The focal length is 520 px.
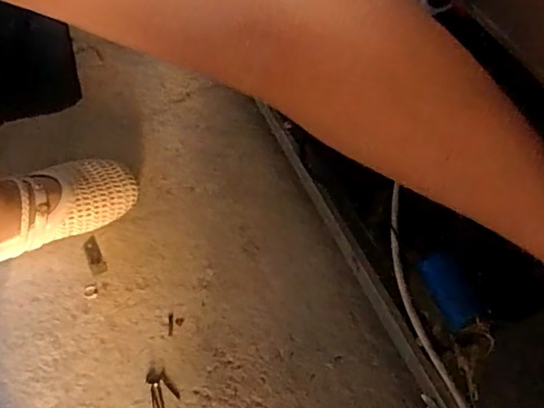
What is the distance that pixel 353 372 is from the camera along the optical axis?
590mm

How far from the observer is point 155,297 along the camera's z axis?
623 mm

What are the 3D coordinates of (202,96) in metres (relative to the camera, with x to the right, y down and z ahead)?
(-0.111, -0.171, 0.826)

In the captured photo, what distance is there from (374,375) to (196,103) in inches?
18.94

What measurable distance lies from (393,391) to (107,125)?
54.7cm

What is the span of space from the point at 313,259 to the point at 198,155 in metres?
0.233

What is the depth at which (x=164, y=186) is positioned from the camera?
718 mm

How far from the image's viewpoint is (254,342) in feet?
1.974

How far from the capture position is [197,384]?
1.876ft

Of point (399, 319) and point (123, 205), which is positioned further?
point (123, 205)

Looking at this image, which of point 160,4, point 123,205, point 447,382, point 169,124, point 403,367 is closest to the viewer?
point 160,4

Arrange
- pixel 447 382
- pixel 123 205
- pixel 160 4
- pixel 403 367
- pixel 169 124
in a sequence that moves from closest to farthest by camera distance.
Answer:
1. pixel 160 4
2. pixel 447 382
3. pixel 403 367
4. pixel 123 205
5. pixel 169 124

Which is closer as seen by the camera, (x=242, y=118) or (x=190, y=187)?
(x=190, y=187)

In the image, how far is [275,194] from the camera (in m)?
0.721

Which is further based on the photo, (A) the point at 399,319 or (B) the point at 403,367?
(B) the point at 403,367

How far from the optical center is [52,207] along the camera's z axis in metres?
0.608

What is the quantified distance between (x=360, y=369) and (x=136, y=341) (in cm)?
25.6

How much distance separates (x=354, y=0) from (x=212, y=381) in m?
0.465

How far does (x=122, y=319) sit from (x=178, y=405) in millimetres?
119

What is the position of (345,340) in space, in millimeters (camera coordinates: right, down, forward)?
(85, 158, 608)

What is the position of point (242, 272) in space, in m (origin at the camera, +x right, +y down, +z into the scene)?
(-0.037, 0.085, 0.649)

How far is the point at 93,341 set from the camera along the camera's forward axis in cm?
59.1

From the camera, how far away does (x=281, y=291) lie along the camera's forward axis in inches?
25.02
